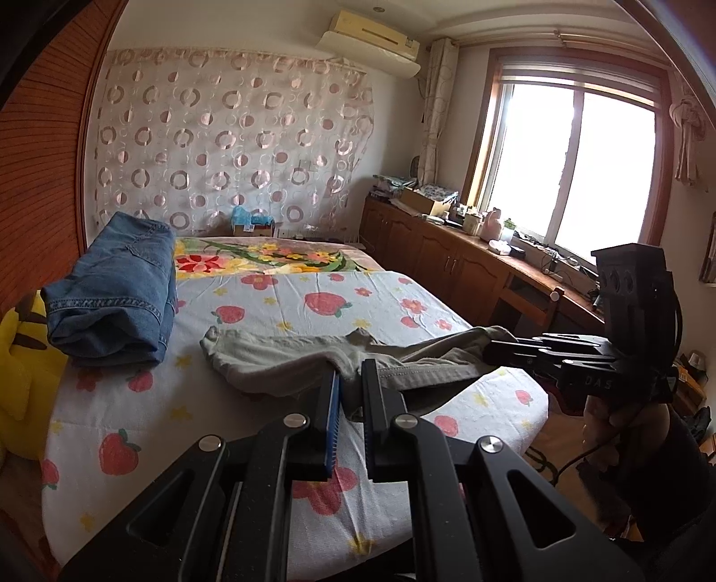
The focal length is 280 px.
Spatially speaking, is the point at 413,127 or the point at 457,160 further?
the point at 413,127

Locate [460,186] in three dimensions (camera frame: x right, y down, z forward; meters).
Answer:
(0.824, -0.879, 1.848)

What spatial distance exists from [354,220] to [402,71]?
139.5 centimetres

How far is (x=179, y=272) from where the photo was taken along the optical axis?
919 millimetres

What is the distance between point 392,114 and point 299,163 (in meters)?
0.908

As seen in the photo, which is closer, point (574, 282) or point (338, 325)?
point (338, 325)

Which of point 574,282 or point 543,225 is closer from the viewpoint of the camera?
point 574,282

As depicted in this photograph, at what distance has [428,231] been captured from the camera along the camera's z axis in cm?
171.0

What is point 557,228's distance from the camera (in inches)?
51.81

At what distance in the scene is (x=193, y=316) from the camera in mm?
351

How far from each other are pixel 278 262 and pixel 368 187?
4.415 ft

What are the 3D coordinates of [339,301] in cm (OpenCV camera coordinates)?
(-2.0, -0.3, 47.9)

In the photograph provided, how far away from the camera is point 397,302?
1.714 ft

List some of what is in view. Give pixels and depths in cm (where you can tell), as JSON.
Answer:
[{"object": "strawberry-print bed", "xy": [147, 416], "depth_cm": 20.0}, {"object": "grey-green pants", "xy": [286, 358]}, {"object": "yellow plush toy", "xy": [22, 358]}]

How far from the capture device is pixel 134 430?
7.10 inches

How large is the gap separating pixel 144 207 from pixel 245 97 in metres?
1.044

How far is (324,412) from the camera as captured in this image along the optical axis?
8.2 centimetres

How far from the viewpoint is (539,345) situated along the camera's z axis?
14.5cm
